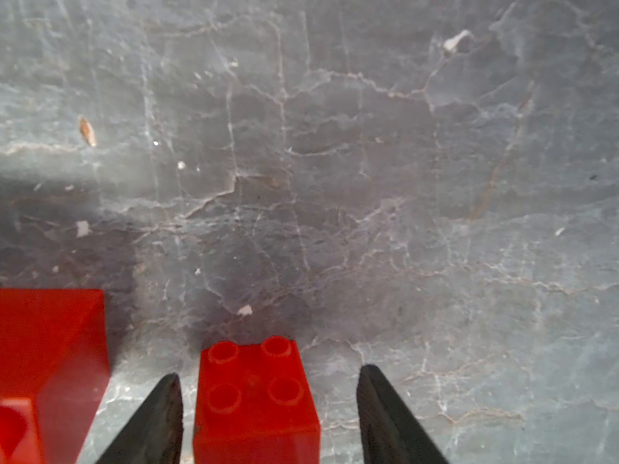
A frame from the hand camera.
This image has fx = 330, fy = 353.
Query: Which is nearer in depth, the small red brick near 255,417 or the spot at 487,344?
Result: small red brick near 255,417
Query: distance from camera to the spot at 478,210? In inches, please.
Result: 4.5
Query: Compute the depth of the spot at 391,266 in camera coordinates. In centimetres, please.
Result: 11.3
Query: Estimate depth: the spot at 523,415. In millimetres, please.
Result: 154
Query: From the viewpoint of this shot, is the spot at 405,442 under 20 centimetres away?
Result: yes
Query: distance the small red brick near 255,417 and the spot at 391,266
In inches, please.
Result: 2.4
